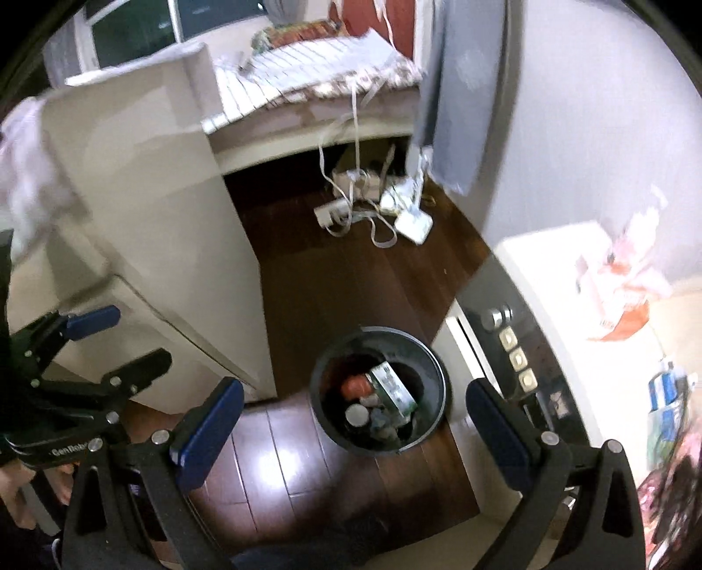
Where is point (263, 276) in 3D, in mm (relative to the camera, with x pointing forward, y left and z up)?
(894, 314, 86)

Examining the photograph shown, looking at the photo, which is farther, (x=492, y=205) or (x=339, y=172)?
(x=339, y=172)

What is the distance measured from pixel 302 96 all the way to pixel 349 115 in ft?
0.596

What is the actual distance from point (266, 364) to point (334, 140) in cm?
79.6

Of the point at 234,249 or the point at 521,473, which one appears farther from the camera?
the point at 234,249

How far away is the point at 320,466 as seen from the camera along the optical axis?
22.99 inches

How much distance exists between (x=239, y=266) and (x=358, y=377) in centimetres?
41.5

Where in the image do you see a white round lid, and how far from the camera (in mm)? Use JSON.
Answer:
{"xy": [356, 415], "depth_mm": 571}

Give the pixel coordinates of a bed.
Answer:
[316, 62]

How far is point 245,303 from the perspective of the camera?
0.652 m

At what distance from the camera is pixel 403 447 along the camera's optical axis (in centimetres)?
38.8

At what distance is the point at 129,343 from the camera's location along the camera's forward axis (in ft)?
0.878

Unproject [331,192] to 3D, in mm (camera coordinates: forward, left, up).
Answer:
(1112, 99, 476)

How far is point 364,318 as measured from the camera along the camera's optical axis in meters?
0.799

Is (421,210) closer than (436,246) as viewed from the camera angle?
No

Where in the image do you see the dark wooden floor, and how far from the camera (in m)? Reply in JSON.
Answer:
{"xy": [351, 281], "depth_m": 0.870}

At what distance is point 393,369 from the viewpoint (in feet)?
2.090

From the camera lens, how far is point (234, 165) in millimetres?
806

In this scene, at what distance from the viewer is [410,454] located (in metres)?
0.592

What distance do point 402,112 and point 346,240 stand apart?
54.7 cm

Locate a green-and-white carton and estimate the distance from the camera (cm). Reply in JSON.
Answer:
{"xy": [393, 388], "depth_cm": 58.4}
